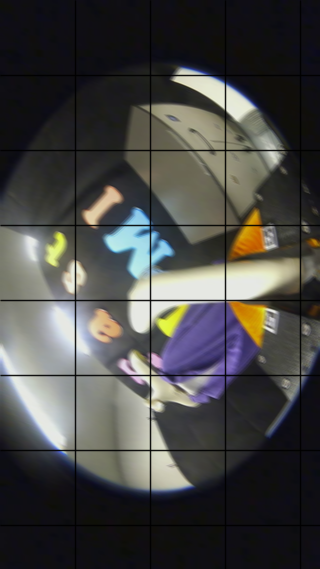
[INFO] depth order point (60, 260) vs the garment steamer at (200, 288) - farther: Point (60, 260).
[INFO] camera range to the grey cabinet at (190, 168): 31 centimetres.
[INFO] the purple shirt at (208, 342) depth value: 35 centimetres.
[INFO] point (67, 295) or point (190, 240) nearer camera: Point (190, 240).
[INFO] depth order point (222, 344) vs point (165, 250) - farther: Point (165, 250).
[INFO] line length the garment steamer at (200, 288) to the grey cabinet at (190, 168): 38 centimetres.
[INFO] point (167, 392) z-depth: 38 centimetres.
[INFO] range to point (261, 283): 8 centimetres.
